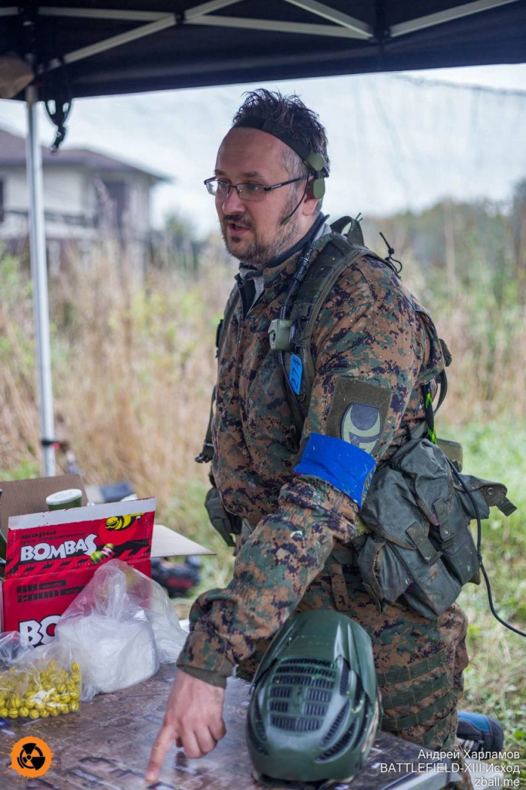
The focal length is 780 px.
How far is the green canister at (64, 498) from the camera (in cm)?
230.5
